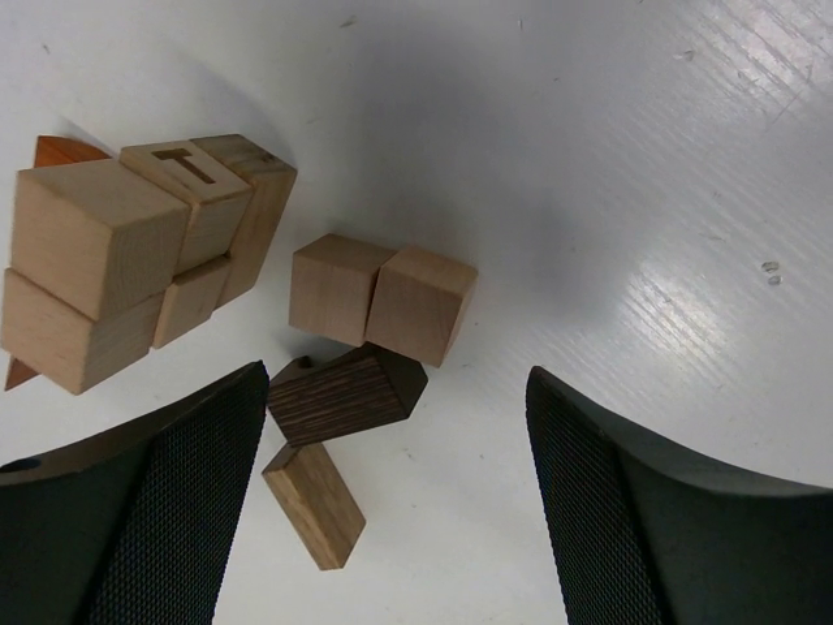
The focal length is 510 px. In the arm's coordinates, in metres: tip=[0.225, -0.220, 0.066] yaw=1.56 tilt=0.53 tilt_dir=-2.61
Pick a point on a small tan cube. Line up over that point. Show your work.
Small tan cube: pixel (423, 287)
Spot straight below the gripper: (426, 328)
Error right in the picture: about -0.001 m
Error up in the picture: about 0.015 m
Picture right, in the arm's axes = (cos(yaw), sin(yaw)) = (cos(1.56), sin(1.56)) = (0.011, 1.000)
Picture up, in the arm's axes = (-sin(yaw), cos(yaw)) = (-1.000, 0.011)
Move = error right * picture right + error up * picture up = -0.001 * (0.011, 1.000) + 0.015 * (-1.000, 0.011) = (-0.015, -0.001) m
Goal = tip + move = (0.225, -0.220) + (-0.015, -0.001) = (0.210, -0.221) m
Distance to move = sqrt((-0.015)^2 + (-0.001)^2) = 0.015 m
Lined up to begin with (within 0.02 m)? 0.015 < 0.02, so yes
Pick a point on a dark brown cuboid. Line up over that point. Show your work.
Dark brown cuboid: pixel (368, 389)
Spot straight below the gripper: (426, 328)
Error right in the picture: about -0.022 m
Error up in the picture: about -0.028 m
Picture right, in the arm's axes = (cos(yaw), sin(yaw)) = (cos(1.56), sin(1.56)) = (0.011, 1.000)
Picture up, in the arm's axes = (-sin(yaw), cos(yaw)) = (-1.000, 0.011)
Move = error right * picture right + error up * picture up = -0.022 * (0.011, 1.000) + (-0.028) * (-1.000, 0.011) = (0.028, -0.022) m
Goal = tip + move = (0.225, -0.220) + (0.028, -0.022) = (0.253, -0.242) m
Distance to move = sqrt(0.028^2 + (-0.022)^2) = 0.036 m
Lined up to begin with (within 0.02 m)? 0.036 >= 0.02, so no
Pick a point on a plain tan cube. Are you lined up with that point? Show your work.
Plain tan cube: pixel (96, 233)
Spot straight below the gripper: (426, 328)
Error right in the picture: about -0.068 m
Error up in the picture: about 0.044 m
Picture right, in the arm's axes = (cos(yaw), sin(yaw)) = (cos(1.56), sin(1.56)) = (0.011, 1.000)
Picture up, in the arm's axes = (-sin(yaw), cos(yaw)) = (-1.000, 0.011)
Move = error right * picture right + error up * picture up = -0.068 * (0.011, 1.000) + 0.044 * (-1.000, 0.011) = (-0.045, -0.068) m
Goal = tip + move = (0.225, -0.220) + (-0.045, -0.068) = (0.180, -0.288) m
Distance to move = sqrt((-0.045)^2 + (-0.068)^2) = 0.082 m
Lined up (within 0.02 m)? 0.082 >= 0.02, so no
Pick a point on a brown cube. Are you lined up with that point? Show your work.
Brown cube: pixel (175, 166)
Spot straight below the gripper: (426, 328)
Error right in the picture: about -0.077 m
Error up in the picture: about 0.055 m
Picture right, in the arm's axes = (cos(yaw), sin(yaw)) = (cos(1.56), sin(1.56)) = (0.011, 1.000)
Picture up, in the arm's axes = (-sin(yaw), cos(yaw)) = (-1.000, 0.011)
Move = error right * picture right + error up * picture up = -0.077 * (0.011, 1.000) + 0.055 * (-1.000, 0.011) = (-0.056, -0.076) m
Goal = tip + move = (0.225, -0.220) + (-0.056, -0.076) = (0.169, -0.296) m
Distance to move = sqrt((-0.056)^2 + (-0.076)^2) = 0.094 m
Lined up (within 0.02 m)? 0.094 >= 0.02, so no
